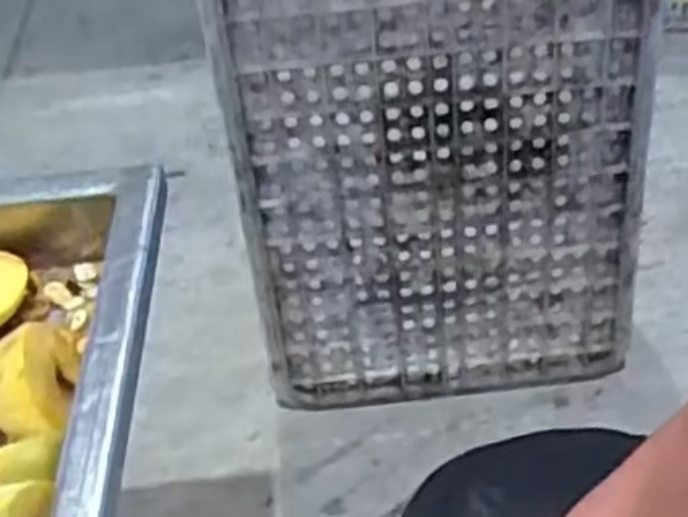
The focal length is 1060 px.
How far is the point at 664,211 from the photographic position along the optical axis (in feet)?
3.996

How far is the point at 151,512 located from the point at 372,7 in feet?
1.659

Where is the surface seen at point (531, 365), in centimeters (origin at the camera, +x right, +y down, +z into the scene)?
(18.4, 10.5, 103.5)

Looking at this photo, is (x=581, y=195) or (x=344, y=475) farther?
(x=344, y=475)

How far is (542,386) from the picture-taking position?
3.460 ft

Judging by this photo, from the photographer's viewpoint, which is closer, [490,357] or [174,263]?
[490,357]

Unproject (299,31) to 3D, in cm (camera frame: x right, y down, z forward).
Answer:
(-3.3, -17.1, 79.9)

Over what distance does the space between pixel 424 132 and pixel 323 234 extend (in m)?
0.130

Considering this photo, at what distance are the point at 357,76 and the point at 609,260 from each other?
29.7cm

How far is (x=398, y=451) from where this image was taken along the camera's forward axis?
105.9 centimetres

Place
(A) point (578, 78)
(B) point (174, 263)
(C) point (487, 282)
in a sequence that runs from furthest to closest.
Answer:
(B) point (174, 263)
(C) point (487, 282)
(A) point (578, 78)

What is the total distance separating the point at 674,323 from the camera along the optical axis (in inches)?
43.25

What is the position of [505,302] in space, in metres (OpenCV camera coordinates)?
(0.151, 0.041, 0.982)

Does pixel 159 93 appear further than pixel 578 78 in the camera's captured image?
Yes

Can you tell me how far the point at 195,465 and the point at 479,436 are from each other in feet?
0.916

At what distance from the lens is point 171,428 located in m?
1.071

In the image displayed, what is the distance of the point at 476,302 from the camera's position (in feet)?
3.222

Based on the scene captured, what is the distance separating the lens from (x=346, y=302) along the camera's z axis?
38.57 inches

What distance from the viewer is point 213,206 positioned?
4.523 ft

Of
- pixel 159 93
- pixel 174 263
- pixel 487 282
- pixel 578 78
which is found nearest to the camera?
pixel 578 78

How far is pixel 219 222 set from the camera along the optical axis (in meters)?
1.344

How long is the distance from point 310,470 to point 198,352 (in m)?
0.213

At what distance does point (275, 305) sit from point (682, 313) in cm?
44.9
